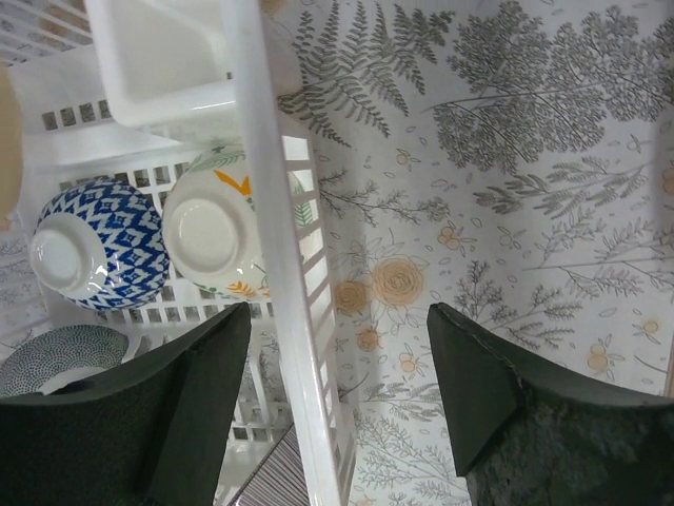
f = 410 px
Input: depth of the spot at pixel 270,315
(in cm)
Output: I'd estimate 34.6 cm.
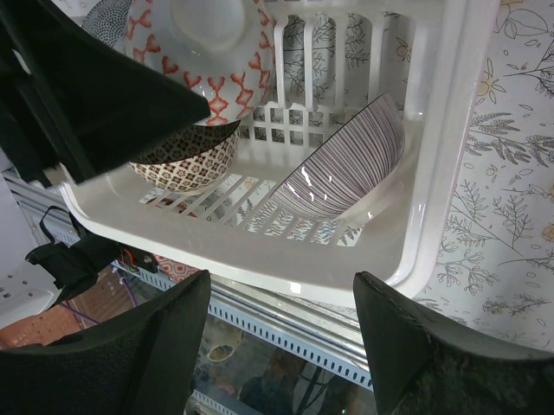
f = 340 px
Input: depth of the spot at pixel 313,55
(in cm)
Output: I'd estimate 28.9 cm.
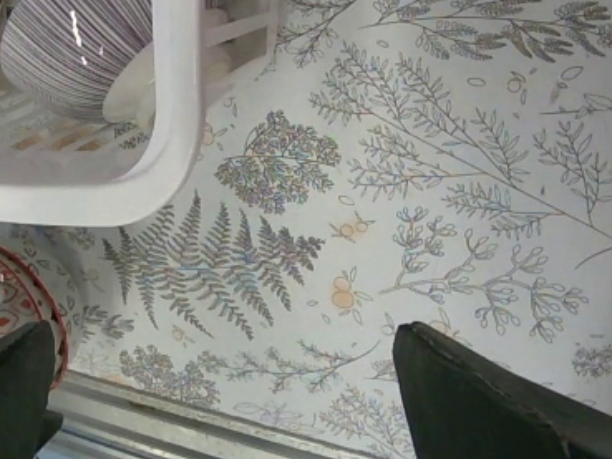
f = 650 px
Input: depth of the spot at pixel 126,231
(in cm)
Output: I'd estimate 42.2 cm.
